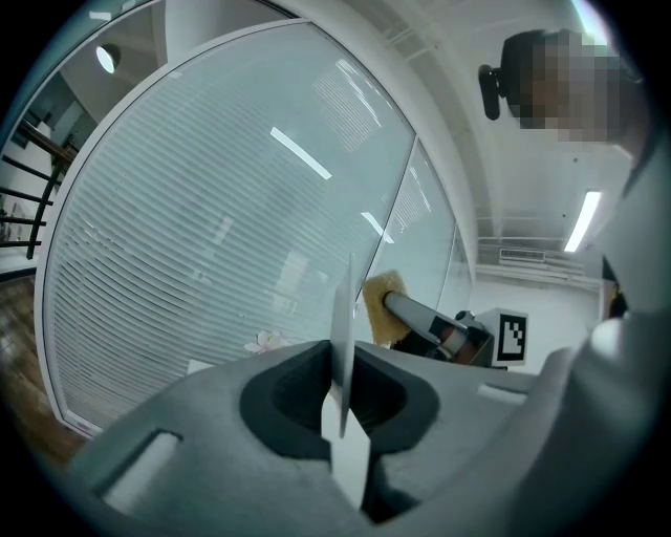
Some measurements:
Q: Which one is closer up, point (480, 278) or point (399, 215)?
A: point (399, 215)
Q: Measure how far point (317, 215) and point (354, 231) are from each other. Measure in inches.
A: 7.1
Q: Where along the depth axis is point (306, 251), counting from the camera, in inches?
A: 20.5
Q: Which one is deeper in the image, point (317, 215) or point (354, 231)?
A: point (354, 231)
